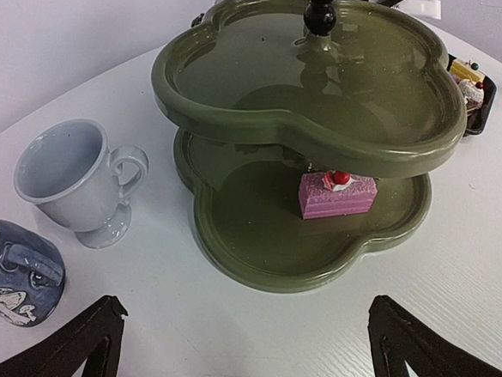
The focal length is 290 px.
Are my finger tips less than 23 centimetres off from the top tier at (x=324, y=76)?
yes
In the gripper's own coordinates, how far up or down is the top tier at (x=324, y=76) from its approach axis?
6.2 centimetres up
